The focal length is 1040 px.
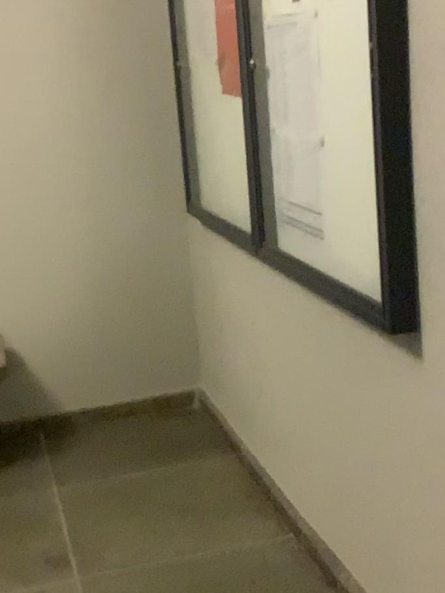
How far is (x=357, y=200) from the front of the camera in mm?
2399

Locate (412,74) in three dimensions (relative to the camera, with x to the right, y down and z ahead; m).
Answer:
(0.37, -0.43, 2.04)

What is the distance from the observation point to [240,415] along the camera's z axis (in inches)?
149

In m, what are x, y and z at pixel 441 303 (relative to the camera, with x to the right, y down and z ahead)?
(0.43, 0.01, 2.07)

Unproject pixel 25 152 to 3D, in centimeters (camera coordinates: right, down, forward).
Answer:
(-78, -57, 409)

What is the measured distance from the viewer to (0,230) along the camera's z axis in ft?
13.5

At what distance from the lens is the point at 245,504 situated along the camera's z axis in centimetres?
352

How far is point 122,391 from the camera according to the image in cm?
443

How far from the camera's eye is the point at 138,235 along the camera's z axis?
14.0 feet

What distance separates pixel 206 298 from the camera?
163 inches

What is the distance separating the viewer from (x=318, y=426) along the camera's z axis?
2929mm

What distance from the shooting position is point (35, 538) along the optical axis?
3357mm
